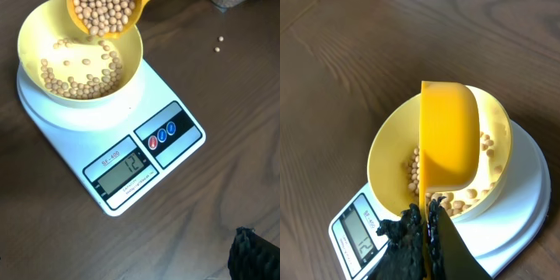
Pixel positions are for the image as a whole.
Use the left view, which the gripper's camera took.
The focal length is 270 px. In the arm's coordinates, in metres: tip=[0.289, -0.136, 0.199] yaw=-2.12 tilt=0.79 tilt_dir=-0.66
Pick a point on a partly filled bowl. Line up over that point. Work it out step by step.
Partly filled bowl: at (32, 41)
Going straight down, the gripper lands at: (93, 246)
Offset right in the image ≈ -0.071 m
Offset up in the image ≈ 0.192 m
Image right, in the arm's axes = (cos(yaw), sin(yaw)) = (cos(-2.12), sin(-2.12)) = (-0.522, -0.853)
Image up, in the arm's axes = (-sin(yaw), cos(yaw)) = (0.853, -0.522)
Move = offset right * image right + offset up * image up = -0.071 * (-0.522, -0.853) + 0.192 * (0.853, -0.522) = (0.201, -0.040) m
New position = tip + move = (0.289, -0.136) + (0.201, -0.040) = (0.490, -0.176) m
Length of the move = sqrt(0.201^2 + (-0.040)^2) = 0.205 m
Lined up already (within 0.02 m)? 0.205 >= 0.02, so no
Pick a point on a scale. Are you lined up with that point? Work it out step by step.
Scale: at (65, 133)
Going straight down, the gripper lands at: (93, 246)
Offset right in the image ≈ -0.034 m
Offset up in the image ≈ 0.114 m
Image right, in the arm's axes = (cos(yaw), sin(yaw)) = (cos(-2.12), sin(-2.12)) = (-0.522, -0.853)
Image up, in the arm's axes = (-sin(yaw), cos(yaw)) = (0.853, -0.522)
Move = offset right * image right + offset up * image up = -0.034 * (-0.522, -0.853) + 0.114 * (0.853, -0.522) = (0.115, -0.031) m
New position = tip + move = (0.289, -0.136) + (0.115, -0.031) = (0.404, -0.167) m
Length of the move = sqrt(0.115^2 + (-0.031)^2) = 0.119 m
Lined up (within 0.02 m)? 0.119 >= 0.02, so no
